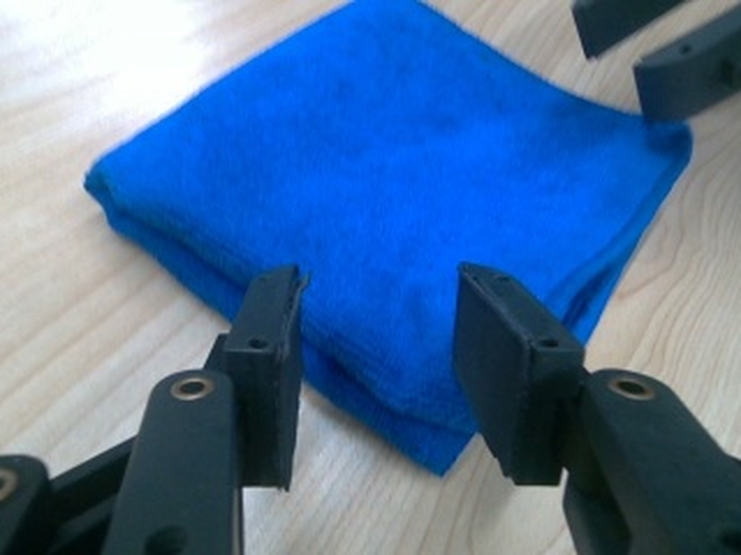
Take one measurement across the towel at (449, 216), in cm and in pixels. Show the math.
Real span: about 14.4 cm
Endpoints: (250, 60), (592, 329)
Span in the image = sqrt((592 - 250)^2 + (329 - 60)^2) = 435 px
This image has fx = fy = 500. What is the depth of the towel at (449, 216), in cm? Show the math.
Distance from the camera = focal length * real span / span in the image = 500 * 14.4 / 435 = 16.6 cm
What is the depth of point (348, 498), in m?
0.13
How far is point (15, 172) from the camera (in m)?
0.18
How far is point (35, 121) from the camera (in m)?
0.19
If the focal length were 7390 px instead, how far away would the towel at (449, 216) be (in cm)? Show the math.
Distance from the camera = focal length * real span / span in the image = 7390 * 14.4 / 435 = 244.6 cm
